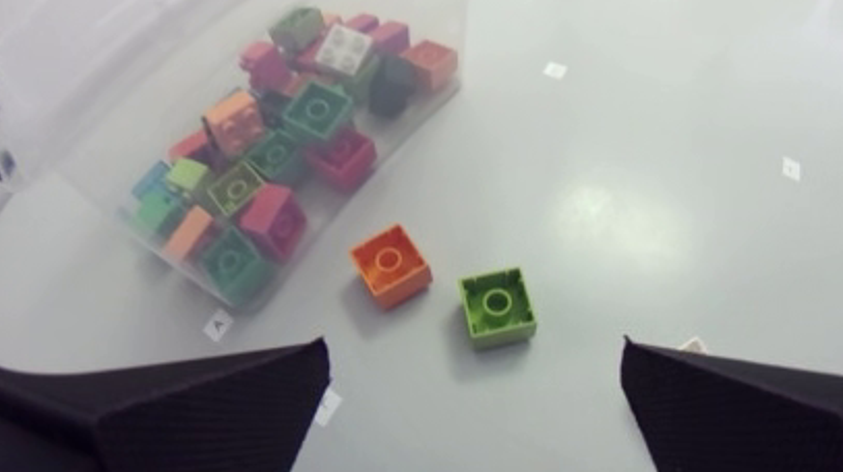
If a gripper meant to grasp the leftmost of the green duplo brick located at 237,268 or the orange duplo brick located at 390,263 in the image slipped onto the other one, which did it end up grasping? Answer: The orange duplo brick
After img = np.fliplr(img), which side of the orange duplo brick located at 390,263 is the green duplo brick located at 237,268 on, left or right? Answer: Right
